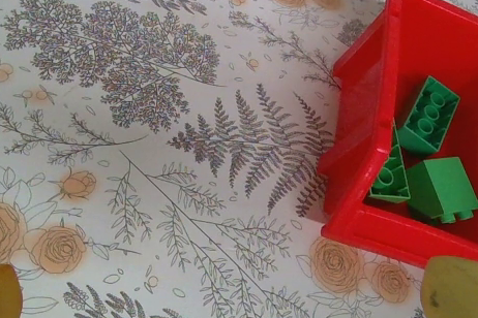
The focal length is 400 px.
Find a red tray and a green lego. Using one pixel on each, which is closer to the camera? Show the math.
Red tray: at (421, 35), depth ≈ 30.4 cm
Green lego: at (440, 185), depth ≈ 27.4 cm
Compare the depths: 27.4 < 30.4
Closer to the camera: green lego
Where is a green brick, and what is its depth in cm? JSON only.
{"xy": [389, 187], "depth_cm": 28.4}
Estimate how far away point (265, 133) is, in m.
0.297
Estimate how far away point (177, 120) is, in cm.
28.4
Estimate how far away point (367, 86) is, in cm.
27.6
